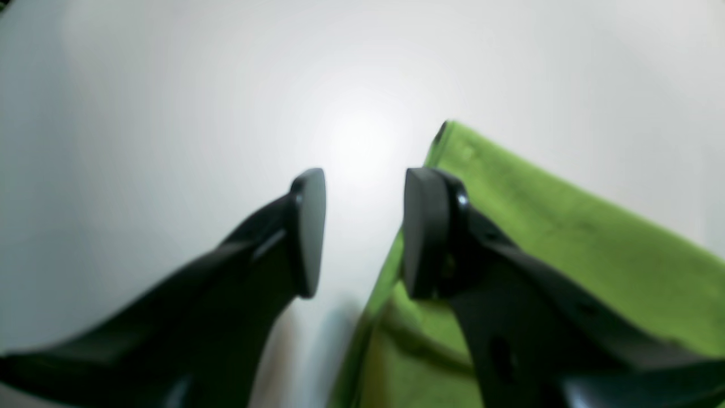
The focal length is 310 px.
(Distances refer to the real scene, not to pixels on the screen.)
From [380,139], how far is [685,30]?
0.33 metres

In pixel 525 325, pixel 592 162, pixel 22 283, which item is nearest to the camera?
pixel 525 325

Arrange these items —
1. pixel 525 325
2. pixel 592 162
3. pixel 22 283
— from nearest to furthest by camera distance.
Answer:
pixel 525 325 < pixel 22 283 < pixel 592 162

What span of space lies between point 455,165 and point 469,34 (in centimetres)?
13.4

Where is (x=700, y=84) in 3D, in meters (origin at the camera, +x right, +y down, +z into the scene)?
(0.297, -0.110, 0.269)

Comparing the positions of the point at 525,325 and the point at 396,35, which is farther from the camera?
the point at 396,35

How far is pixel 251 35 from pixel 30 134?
0.501 ft

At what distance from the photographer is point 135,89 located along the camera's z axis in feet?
0.66

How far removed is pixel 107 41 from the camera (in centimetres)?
21.0

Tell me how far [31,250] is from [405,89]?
249 millimetres

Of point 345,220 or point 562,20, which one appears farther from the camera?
point 562,20

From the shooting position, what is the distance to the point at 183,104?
0.20m

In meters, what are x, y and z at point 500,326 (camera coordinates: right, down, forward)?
(0.031, 0.028, 0.072)

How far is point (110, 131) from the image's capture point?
191mm

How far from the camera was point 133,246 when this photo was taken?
0.17 metres

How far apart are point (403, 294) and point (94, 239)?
6.98 inches

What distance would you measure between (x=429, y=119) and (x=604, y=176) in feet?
0.44

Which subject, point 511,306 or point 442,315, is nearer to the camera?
point 511,306

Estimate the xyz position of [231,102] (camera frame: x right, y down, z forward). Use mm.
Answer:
(-93, -71, 208)

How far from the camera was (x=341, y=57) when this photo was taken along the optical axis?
23.1 centimetres

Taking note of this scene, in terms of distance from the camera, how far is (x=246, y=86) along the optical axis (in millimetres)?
214

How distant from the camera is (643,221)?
0.677 ft

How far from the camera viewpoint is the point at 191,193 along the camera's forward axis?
18.6 centimetres
